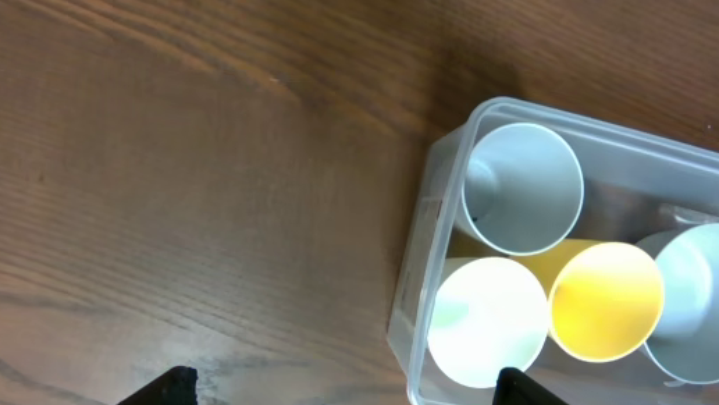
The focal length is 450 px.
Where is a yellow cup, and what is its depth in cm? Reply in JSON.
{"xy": [600, 277], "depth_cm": 28.6}
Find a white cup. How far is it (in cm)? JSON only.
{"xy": [711, 337], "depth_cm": 35.8}
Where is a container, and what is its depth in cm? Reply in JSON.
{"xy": [664, 187], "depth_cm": 34.5}
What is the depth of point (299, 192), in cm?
33.2
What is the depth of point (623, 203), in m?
0.368
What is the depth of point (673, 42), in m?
0.370
